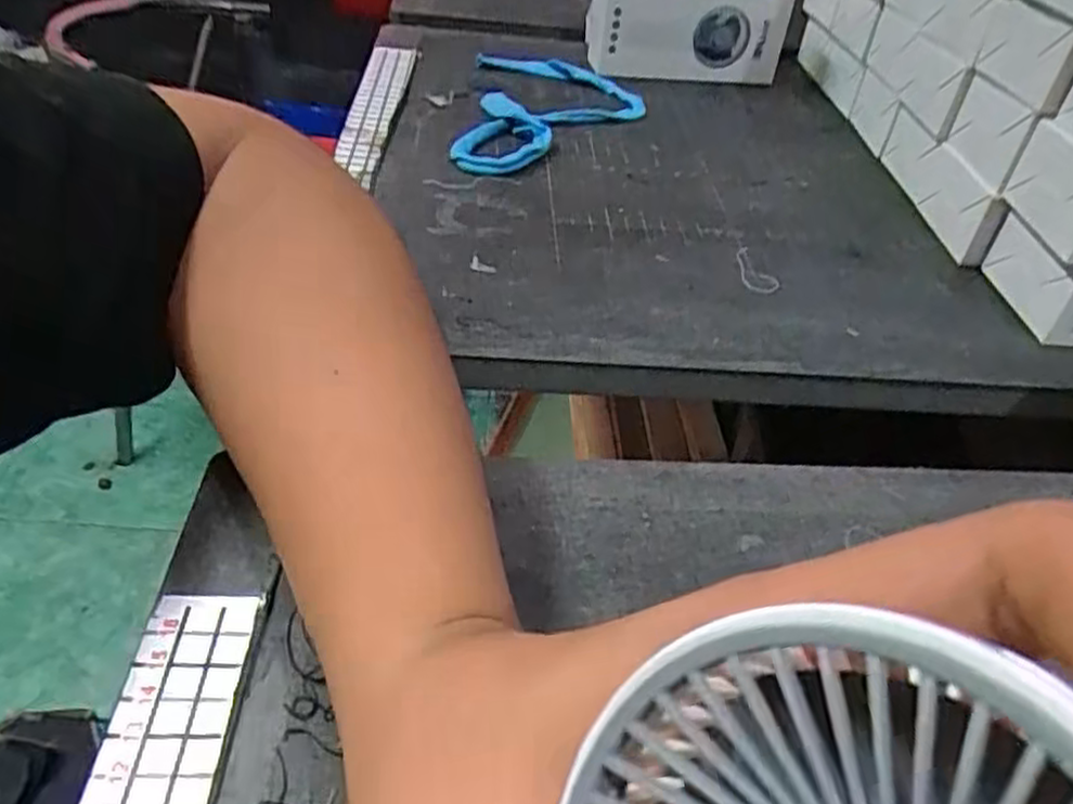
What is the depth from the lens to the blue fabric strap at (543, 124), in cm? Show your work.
Edges: (479, 99), (646, 113)
Physical span across the view ≈ 11.6 cm
Span in pixels = √((646 - 479)² + (113 - 99)²) = 168 px
Focal length ≈ 800 px
Depth = focal length × physical span / span in pixels = 800 × 11.6 / 168 = 55.2 cm
